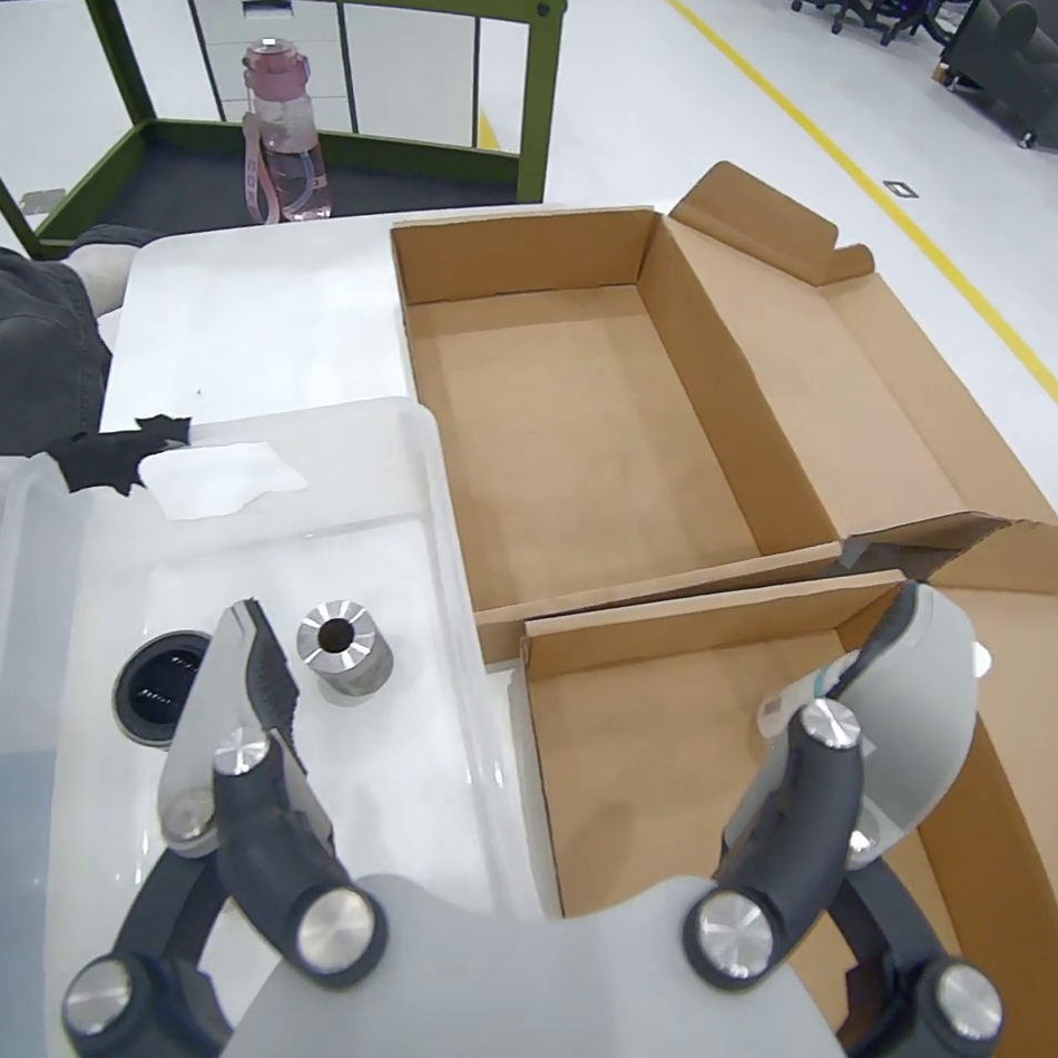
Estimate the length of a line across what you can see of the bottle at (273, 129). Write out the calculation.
Actual span ~ 9.3 cm
Opposite edges: (245, 133), (314, 125)
Apparent span = sqrt((314 - 245)**2 + (133 - 125)**2) = 69 px
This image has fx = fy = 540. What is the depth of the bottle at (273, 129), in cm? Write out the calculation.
Distance = focal length * actual span / apparent span = 540 * 9.3 / 69 = 72.8 cm
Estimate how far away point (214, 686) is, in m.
0.092
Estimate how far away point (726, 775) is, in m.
0.294
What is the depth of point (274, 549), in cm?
33.5
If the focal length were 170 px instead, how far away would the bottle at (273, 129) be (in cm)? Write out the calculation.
Distance = focal length * actual span / apparent span = 170 * 9.3 / 69 = 22.9 cm
